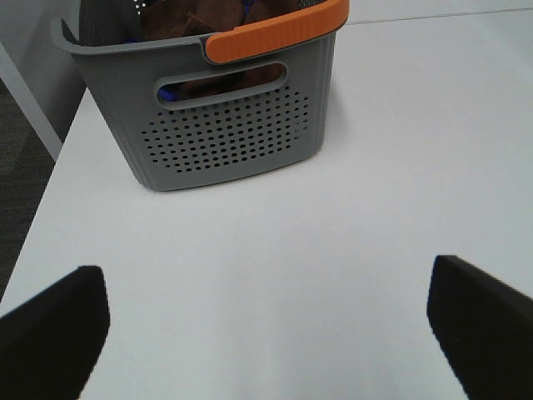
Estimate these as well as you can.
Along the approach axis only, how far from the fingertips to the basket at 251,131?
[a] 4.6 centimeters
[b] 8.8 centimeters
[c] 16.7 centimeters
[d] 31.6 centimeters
[d]

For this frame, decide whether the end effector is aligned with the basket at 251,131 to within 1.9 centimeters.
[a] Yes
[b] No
[b]

